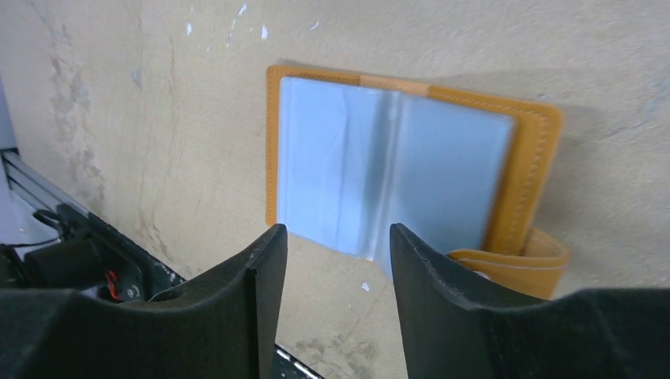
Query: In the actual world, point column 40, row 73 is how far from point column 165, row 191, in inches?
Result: 9.6 inches.
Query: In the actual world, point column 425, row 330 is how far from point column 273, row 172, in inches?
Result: 6.1 inches.
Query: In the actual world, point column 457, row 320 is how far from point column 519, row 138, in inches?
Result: 3.0 inches.
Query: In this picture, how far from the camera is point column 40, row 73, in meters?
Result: 0.389 meters.
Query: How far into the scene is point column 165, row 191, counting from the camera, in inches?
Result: 12.2 inches.
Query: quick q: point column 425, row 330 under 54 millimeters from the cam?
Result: No.
